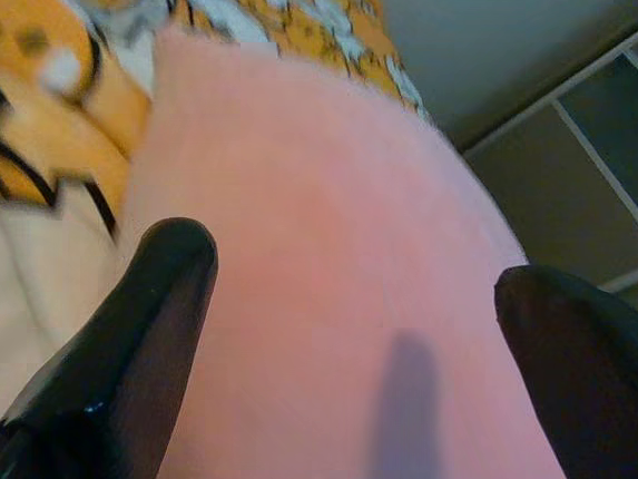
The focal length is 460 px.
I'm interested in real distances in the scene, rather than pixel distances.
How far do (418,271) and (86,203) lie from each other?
178mm

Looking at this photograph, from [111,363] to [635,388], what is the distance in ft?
0.240

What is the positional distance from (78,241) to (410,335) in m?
0.177

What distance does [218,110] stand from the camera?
223mm

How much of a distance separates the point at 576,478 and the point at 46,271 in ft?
0.747

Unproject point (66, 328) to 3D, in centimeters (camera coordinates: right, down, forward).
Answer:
(-11.7, 4.1, 20.9)

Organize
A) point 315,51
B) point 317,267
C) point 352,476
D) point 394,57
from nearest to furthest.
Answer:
point 352,476
point 317,267
point 315,51
point 394,57

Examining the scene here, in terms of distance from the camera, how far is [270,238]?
15.6cm

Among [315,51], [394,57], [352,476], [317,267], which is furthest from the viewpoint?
[394,57]

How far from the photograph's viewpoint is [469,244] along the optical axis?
19.5cm

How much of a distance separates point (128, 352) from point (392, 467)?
8.1cm

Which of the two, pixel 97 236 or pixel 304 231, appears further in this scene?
pixel 97 236

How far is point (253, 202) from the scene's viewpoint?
0.559 ft

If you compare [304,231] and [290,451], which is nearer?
[290,451]

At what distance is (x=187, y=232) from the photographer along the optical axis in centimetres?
9.7

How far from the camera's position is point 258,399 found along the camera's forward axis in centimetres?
11.9

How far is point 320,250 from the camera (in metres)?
0.156

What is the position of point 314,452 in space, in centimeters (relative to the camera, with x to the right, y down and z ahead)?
(-0.1, 5.3, 11.3)

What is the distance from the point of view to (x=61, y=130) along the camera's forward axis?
241 mm

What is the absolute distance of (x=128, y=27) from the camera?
1.240ft

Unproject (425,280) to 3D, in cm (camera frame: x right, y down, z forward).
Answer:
(3.7, 1.4, 16.0)

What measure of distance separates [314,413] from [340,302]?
3.6 cm

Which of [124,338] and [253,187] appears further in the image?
[253,187]
